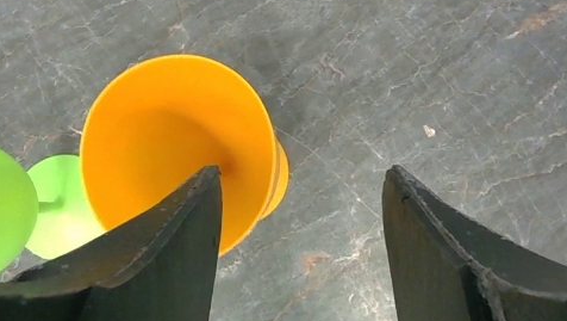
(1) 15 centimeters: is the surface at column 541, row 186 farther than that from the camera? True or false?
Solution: True
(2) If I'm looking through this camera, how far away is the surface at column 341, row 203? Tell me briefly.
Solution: 37.0 centimeters or so.
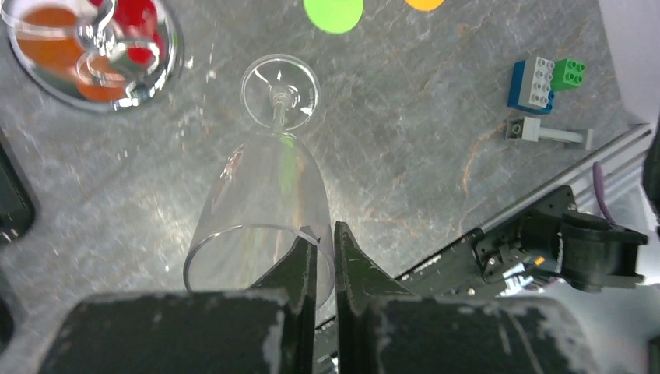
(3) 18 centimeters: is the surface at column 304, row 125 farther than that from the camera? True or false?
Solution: True
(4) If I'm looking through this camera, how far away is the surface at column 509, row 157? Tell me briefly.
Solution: 50.1 centimeters or so.
